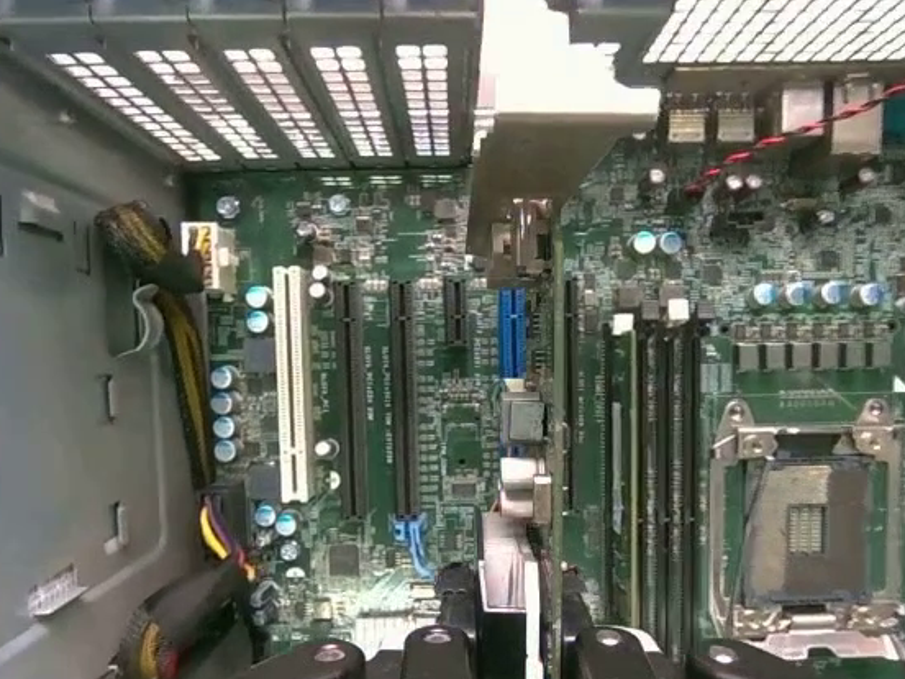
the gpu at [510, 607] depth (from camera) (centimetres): 12.0
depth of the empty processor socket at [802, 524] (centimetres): 25.2
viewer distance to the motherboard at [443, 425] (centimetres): 24.8
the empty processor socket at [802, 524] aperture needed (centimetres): 4.7
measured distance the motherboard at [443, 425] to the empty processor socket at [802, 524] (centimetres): 14.6
